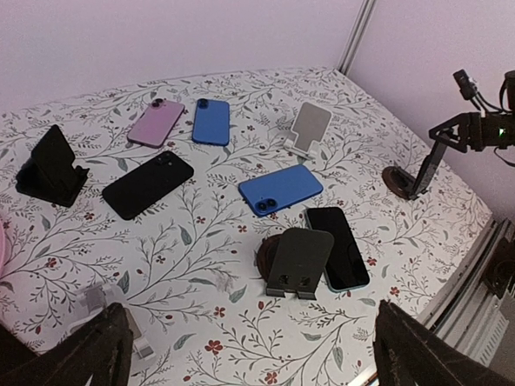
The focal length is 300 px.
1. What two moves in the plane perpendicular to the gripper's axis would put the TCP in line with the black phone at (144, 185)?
Aligning the claw with the black phone at (144, 185) in the gripper frame takes 6.6 inches left and 4.7 inches down.
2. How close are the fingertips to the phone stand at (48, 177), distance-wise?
The Euclidean distance from the gripper fingertips to the phone stand at (48, 177) is 14.7 inches.
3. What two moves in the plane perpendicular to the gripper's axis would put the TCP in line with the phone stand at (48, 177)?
To center the phone stand at (48, 177) on the tool axis, the gripper moves 11.0 inches left and 2.6 inches down.
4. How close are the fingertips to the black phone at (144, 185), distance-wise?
The Euclidean distance from the gripper fingertips to the black phone at (144, 185) is 15.2 inches.
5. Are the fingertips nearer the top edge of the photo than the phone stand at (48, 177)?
No.
